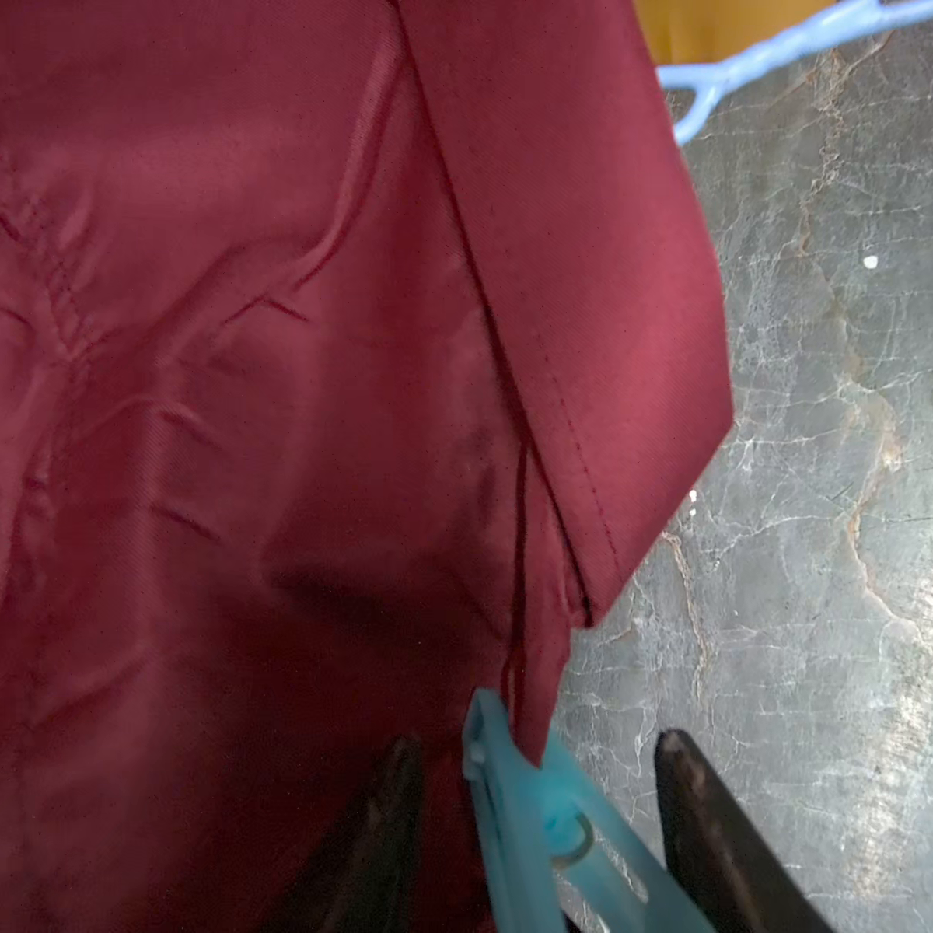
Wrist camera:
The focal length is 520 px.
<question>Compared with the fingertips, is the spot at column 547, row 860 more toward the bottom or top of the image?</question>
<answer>bottom</answer>
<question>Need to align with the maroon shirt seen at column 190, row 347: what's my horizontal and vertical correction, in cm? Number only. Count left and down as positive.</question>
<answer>(7.4, -5.8)</answer>
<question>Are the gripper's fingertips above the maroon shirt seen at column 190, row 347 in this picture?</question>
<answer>no</answer>
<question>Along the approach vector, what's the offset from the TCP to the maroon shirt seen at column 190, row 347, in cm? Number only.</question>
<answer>4.7</answer>
